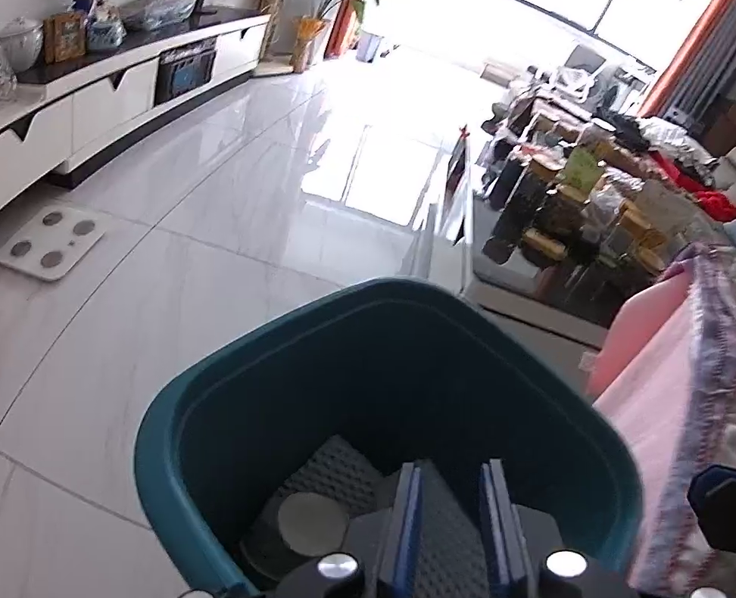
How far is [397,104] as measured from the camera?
281.5cm

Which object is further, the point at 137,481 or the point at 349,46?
the point at 349,46

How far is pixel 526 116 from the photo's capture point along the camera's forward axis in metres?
1.45

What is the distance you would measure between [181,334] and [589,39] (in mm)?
4668

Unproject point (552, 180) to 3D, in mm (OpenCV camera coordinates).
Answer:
(414, -285, 1000)

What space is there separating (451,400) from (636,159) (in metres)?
2.37

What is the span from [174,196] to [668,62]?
3.55 meters

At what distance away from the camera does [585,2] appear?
367.9 cm

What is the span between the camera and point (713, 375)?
0.19 meters

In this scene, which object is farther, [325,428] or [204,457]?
[325,428]

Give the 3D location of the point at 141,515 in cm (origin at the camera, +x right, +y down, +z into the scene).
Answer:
(-42.7, 36.3, 70.5)

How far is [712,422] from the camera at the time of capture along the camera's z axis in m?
0.16

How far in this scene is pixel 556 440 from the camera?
0.24 metres

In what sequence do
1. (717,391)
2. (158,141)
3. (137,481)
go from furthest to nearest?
(158,141) → (717,391) → (137,481)

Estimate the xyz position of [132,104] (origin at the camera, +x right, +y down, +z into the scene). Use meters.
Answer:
(-0.917, -0.748, 1.505)

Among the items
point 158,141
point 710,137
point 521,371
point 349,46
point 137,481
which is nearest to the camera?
point 137,481

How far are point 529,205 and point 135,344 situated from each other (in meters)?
0.96

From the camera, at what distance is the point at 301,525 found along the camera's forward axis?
0.909 ft

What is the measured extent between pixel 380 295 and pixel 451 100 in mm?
3449

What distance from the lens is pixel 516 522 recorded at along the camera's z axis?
0.09 metres

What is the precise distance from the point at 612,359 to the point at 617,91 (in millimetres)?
4260

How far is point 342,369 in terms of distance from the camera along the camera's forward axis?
27.0 centimetres

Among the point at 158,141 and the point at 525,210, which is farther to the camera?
the point at 158,141
